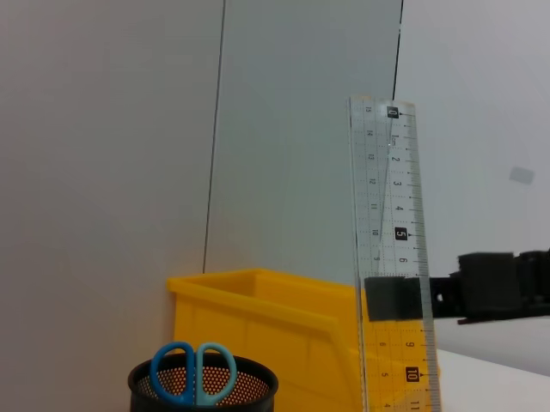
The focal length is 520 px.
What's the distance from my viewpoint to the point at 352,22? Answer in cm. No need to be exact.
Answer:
73 centimetres
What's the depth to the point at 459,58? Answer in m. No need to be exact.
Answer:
0.79 metres
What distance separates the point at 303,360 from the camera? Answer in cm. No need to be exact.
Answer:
40 centimetres
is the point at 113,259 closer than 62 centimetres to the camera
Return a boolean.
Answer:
true
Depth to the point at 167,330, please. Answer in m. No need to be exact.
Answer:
0.49 metres
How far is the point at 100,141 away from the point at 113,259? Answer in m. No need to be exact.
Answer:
0.10 metres
